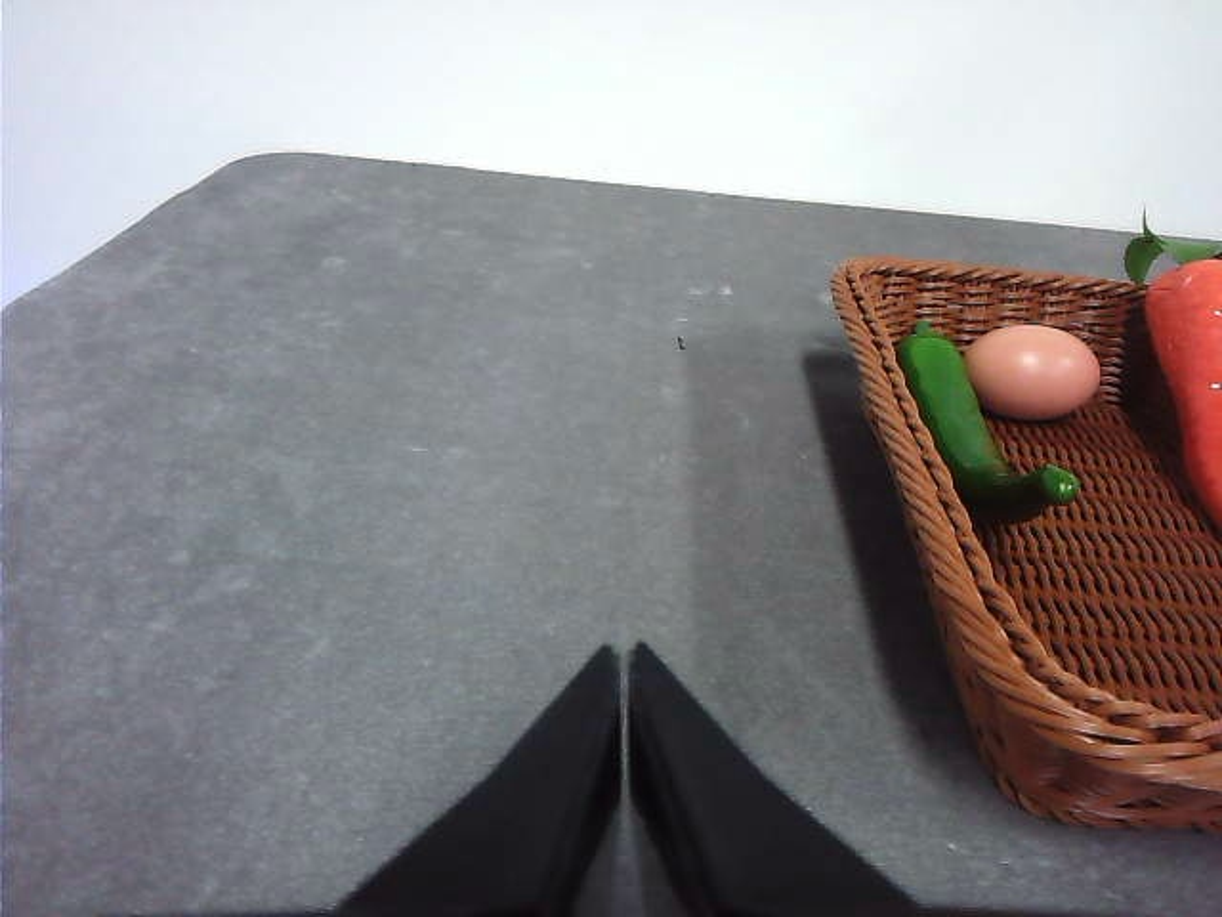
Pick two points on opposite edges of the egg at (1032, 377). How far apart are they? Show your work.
Real size ≈ 4.3 cm
Edges: (1032, 325), (1032, 419)
Apparent size = 419 - 325 = 94 px
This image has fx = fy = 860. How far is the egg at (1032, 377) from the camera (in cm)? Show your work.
Distance = focal length × real size / apparent size = 860 × 4.3 / 94 = 39.3 cm
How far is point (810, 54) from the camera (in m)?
0.660
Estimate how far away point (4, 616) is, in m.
0.275
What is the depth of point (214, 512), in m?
0.326
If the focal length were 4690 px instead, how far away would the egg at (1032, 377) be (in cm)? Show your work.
Distance = focal length × real size / apparent size = 4690 × 4.3 / 94 = 214.5 cm
